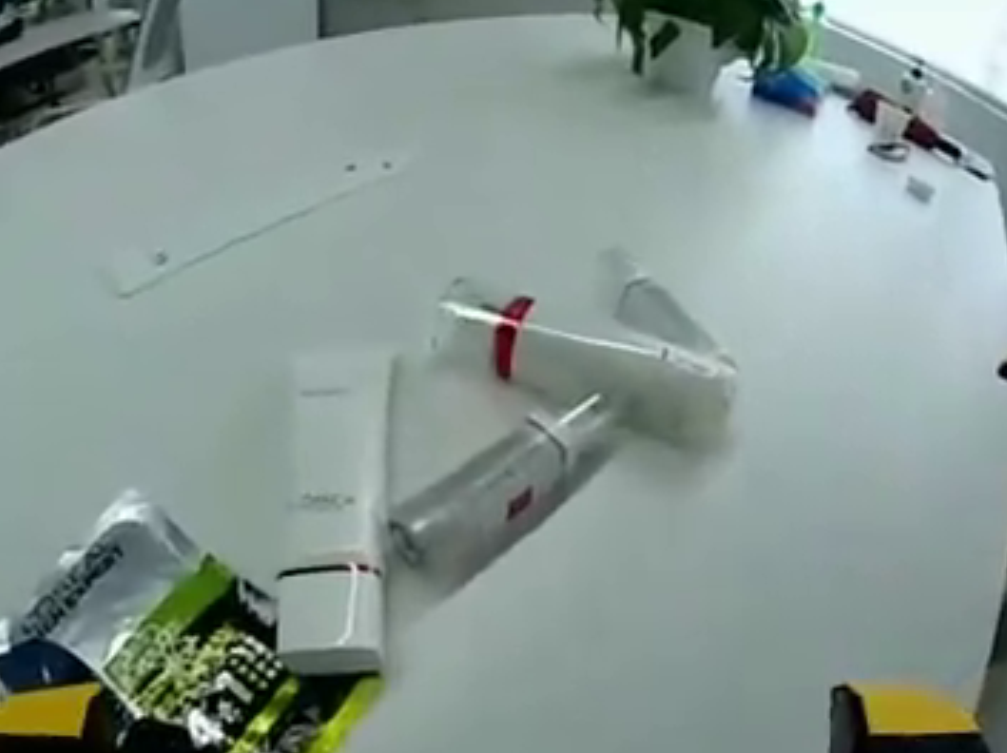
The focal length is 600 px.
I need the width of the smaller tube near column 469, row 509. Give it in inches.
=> 1.3 inches
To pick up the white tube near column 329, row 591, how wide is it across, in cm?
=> 3.9 centimeters
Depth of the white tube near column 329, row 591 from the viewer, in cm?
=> 21.5 centimeters
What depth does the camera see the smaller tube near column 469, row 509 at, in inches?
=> 9.9 inches
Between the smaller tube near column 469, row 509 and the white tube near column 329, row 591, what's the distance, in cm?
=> 6.9 centimeters
